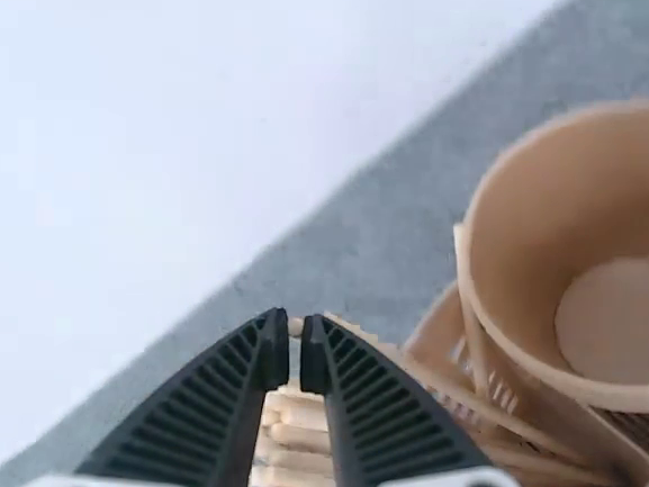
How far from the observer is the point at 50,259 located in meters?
0.36

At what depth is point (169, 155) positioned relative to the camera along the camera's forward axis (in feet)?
1.13

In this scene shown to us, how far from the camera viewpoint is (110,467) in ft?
0.25

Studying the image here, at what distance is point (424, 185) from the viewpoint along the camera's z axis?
402 mm

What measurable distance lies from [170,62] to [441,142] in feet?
0.71

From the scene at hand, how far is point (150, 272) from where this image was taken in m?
0.40

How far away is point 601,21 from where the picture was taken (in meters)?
0.38

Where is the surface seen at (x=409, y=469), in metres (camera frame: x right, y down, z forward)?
(0.014, 0.036, 0.080)

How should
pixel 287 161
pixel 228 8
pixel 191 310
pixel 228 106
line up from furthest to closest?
pixel 191 310 > pixel 287 161 > pixel 228 106 > pixel 228 8

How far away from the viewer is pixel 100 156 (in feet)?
1.07

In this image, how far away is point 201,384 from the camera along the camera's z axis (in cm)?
9.7

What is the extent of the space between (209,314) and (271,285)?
0.07 meters

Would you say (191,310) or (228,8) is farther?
(191,310)

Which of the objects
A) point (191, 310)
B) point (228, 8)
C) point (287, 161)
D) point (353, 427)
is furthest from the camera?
point (191, 310)

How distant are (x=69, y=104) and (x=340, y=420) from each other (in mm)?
280

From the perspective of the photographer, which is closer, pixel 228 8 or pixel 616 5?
pixel 228 8

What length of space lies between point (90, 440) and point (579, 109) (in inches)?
19.22

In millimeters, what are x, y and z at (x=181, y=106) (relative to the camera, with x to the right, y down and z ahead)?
(-91, -88, 327)

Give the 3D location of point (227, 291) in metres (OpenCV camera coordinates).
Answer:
(-0.086, 0.043, 0.451)

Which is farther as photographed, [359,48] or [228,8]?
[359,48]

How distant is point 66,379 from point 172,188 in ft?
0.69

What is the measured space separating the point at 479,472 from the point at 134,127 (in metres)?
0.30

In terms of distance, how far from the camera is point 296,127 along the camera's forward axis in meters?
0.37
